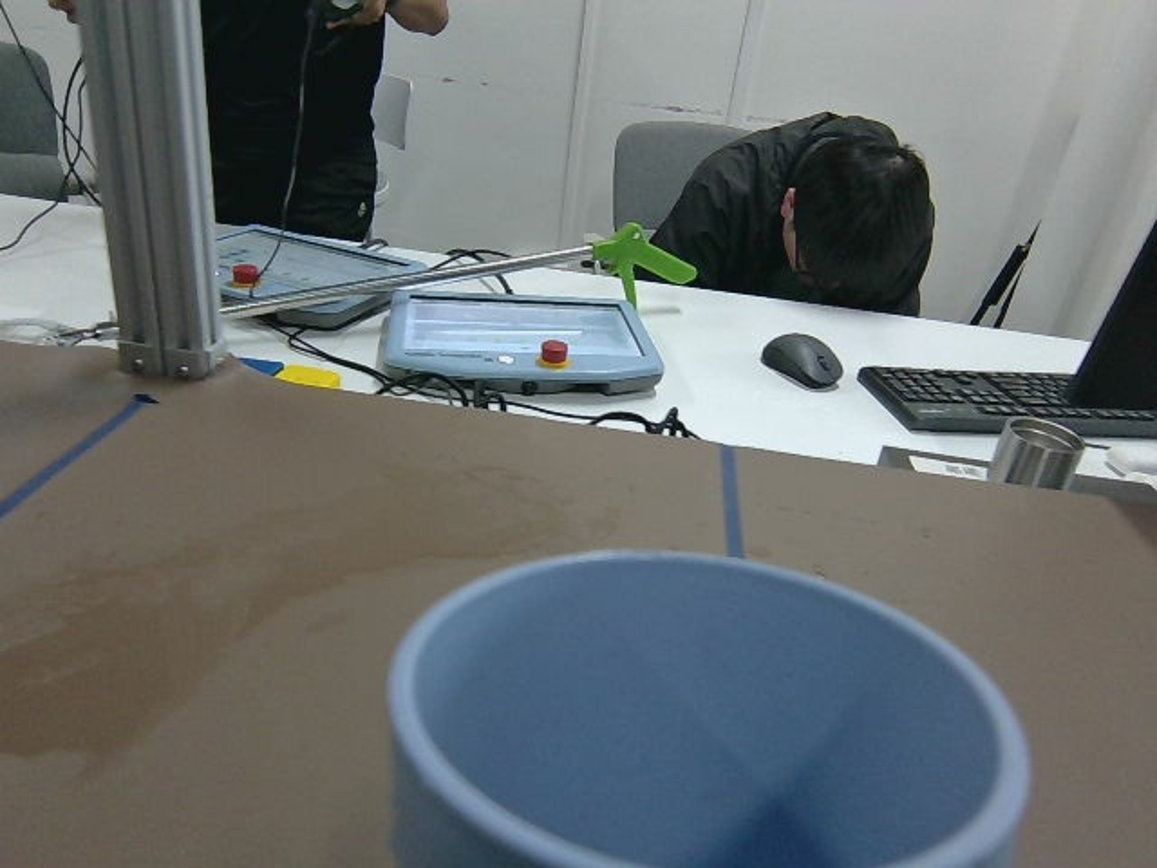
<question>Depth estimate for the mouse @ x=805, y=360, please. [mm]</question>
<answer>Looks like 986 millimeters.</answer>
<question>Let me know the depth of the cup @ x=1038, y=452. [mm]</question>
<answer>The camera is 624 millimeters from the cup @ x=1038, y=452.</answer>
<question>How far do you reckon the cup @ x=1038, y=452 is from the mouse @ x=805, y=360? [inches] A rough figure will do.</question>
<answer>15 inches or so.</answer>
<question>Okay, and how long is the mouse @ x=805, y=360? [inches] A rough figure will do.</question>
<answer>Roughly 4 inches at its longest.</answer>
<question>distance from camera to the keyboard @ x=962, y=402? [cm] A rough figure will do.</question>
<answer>94 centimeters, roughly.</answer>
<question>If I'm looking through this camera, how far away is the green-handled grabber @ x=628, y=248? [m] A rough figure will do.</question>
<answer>About 1.08 meters.</answer>
